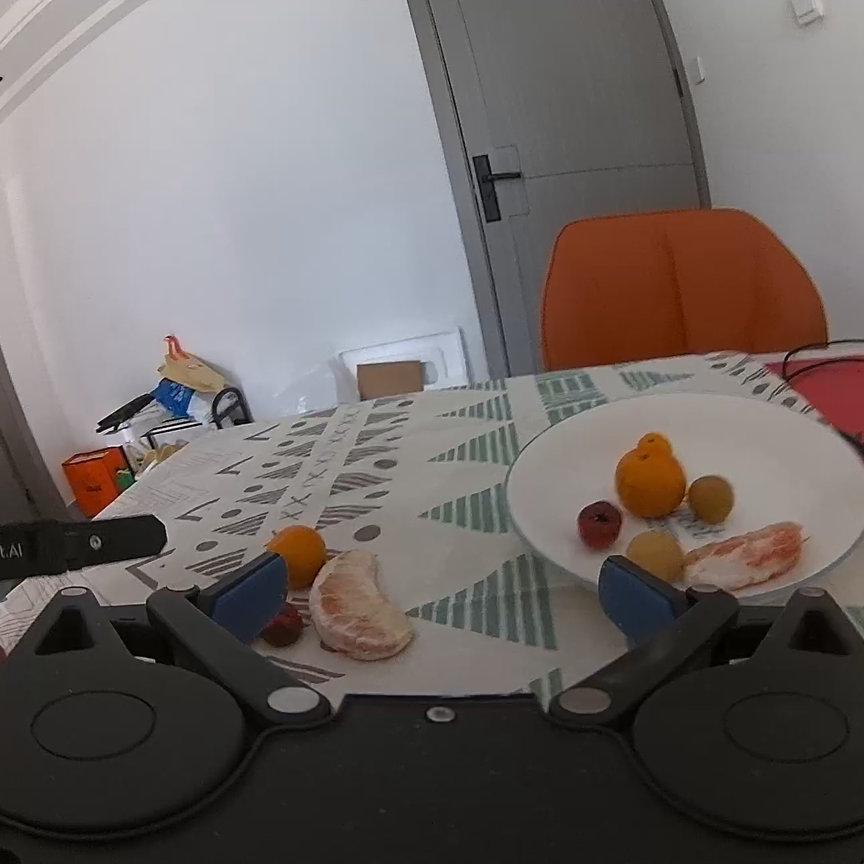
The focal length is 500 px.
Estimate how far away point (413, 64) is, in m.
1.330
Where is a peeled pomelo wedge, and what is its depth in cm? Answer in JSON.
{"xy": [746, 555], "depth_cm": 18.5}
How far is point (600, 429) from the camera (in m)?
0.318
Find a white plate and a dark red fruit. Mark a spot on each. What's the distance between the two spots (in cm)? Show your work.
White plate: at (770, 465), depth ≈ 25.5 cm
Dark red fruit: at (600, 524), depth ≈ 23.9 cm
Offset across the image ≈ 12.4 cm
Depth offset = 25.5 − 23.9 = 1.6 cm
Distance = √(offset across the image² + depth offset²) = √(12.4² + 1.6²) = 12.5 cm
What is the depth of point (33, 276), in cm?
179.7
